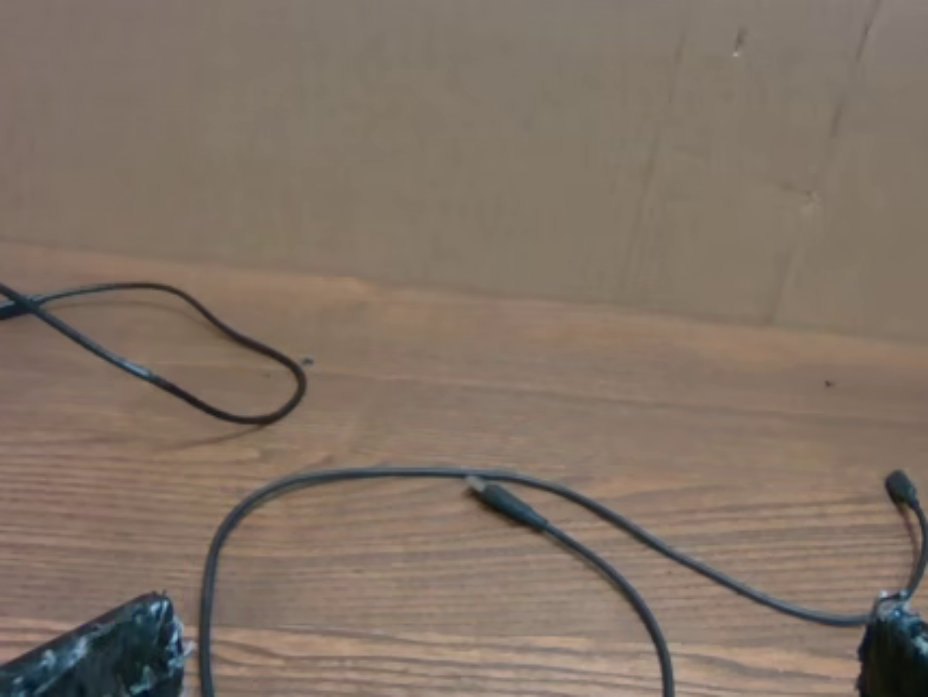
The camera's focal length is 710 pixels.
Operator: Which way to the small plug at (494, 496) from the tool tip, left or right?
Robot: left
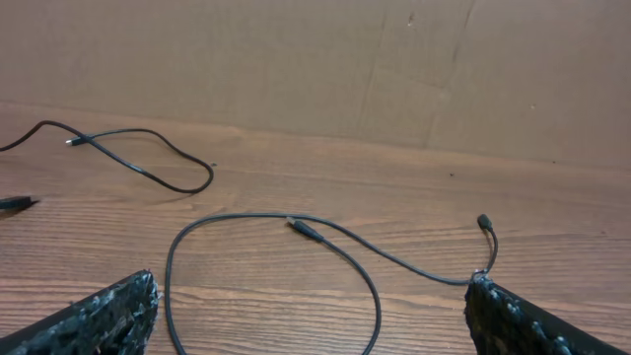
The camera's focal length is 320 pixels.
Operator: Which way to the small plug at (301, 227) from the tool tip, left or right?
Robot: left
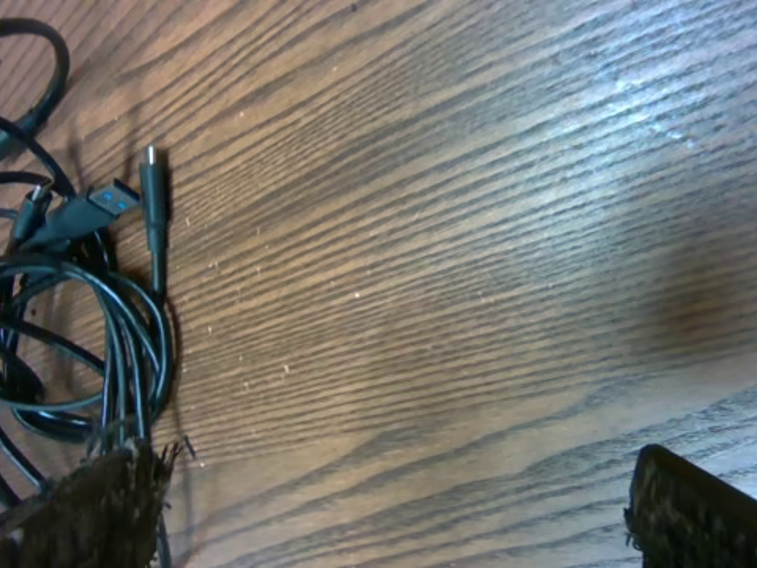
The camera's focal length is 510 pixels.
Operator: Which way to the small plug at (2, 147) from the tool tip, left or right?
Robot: left
